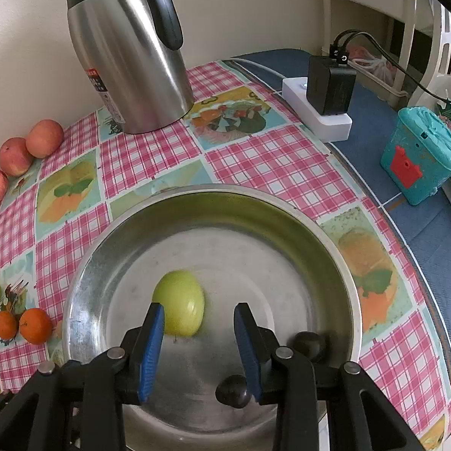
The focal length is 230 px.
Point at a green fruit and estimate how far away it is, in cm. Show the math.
Location: (177, 291)
Endpoints: (168, 273), (192, 335)
Span in pixels = √((192 - 168)² + (335 - 273)²) = 66 px
Physical span ≈ 4.9 cm
Depth = focal length · physical span / span in pixels = 230 · 4.9 / 66 = 17.1 cm
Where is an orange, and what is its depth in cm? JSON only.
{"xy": [36, 327], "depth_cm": 18.3}
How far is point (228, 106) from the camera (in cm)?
27.1
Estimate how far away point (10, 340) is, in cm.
21.4
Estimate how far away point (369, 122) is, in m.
0.220
